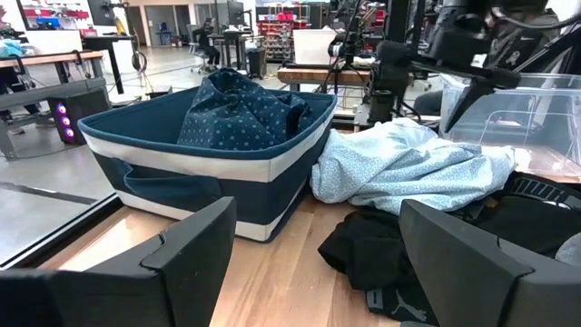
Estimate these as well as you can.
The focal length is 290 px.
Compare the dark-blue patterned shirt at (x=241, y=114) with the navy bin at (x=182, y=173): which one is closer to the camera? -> navy bin
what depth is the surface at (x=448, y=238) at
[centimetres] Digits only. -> 7.8
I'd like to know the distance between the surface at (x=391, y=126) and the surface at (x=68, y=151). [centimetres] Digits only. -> 339.0
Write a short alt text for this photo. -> A robot gripper faces a striped fabric bin and a pile of clothes on a wooden table in a workshop.
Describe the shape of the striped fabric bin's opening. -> Rectangular with rounded corners
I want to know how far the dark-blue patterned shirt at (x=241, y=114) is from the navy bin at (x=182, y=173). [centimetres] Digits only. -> 11.4
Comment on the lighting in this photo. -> The scene is brightly lit, with the floor in the background looking pale and washed out.
